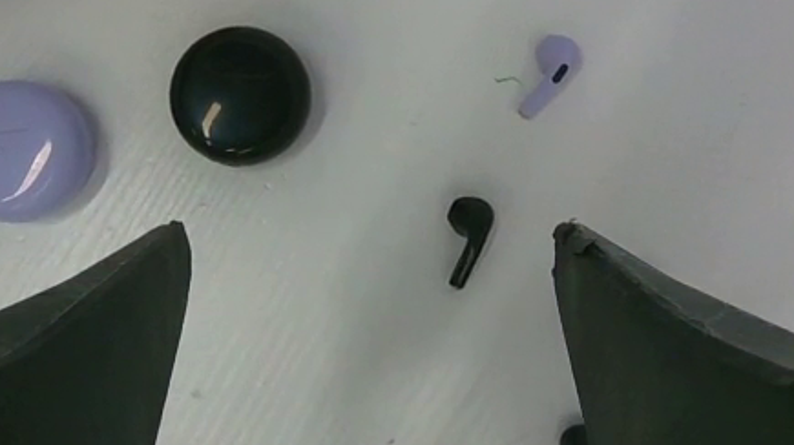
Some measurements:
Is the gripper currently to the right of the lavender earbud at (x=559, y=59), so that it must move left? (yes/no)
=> no
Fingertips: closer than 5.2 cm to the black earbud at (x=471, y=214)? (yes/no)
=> no
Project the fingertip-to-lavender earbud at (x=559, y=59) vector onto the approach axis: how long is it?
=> 10.6 cm
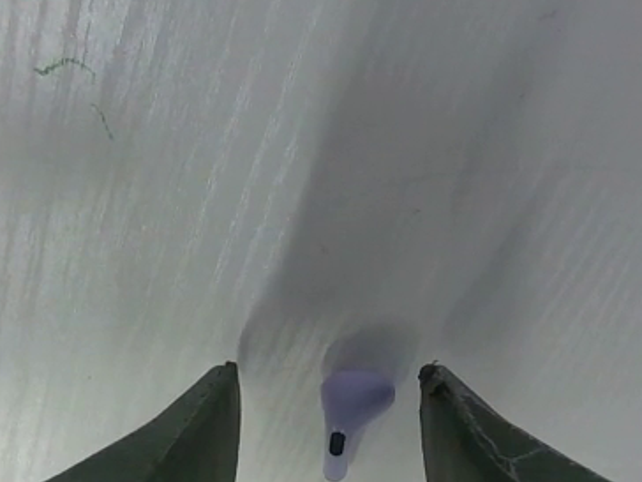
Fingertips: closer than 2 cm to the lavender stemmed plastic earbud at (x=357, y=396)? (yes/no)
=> yes
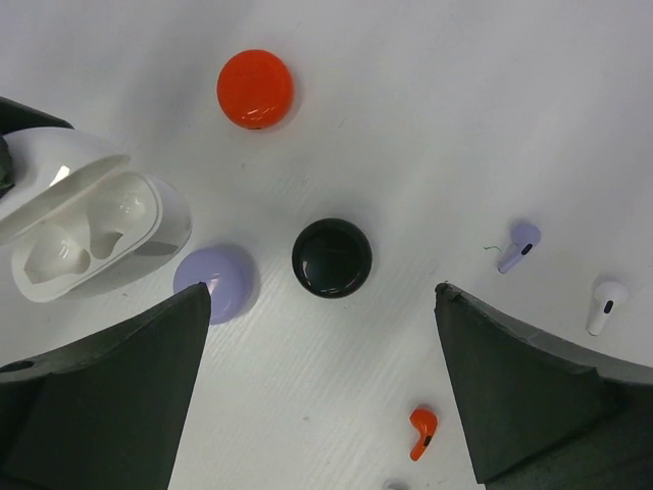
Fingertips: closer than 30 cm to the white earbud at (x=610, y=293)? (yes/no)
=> yes
